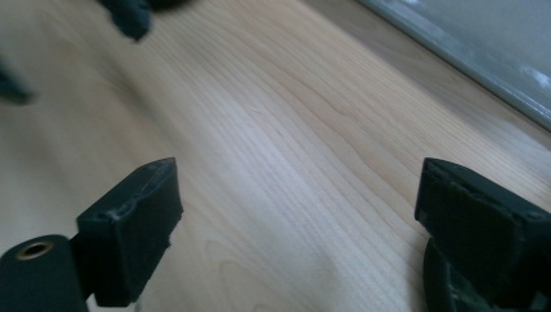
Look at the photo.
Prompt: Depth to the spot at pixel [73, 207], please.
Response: Approx. 17.4 centimetres

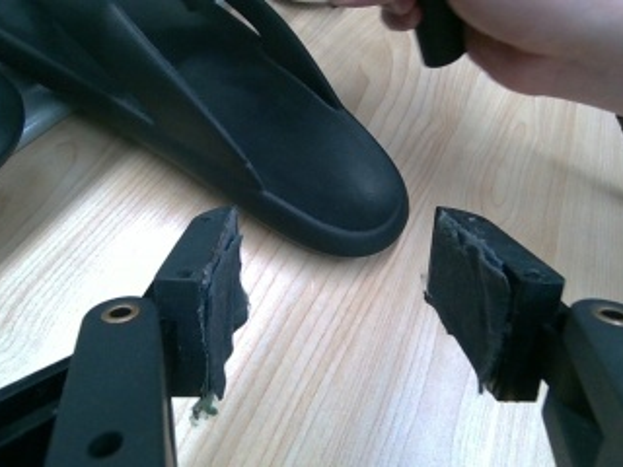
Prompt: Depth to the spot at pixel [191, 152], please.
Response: Approx. 19.9 centimetres

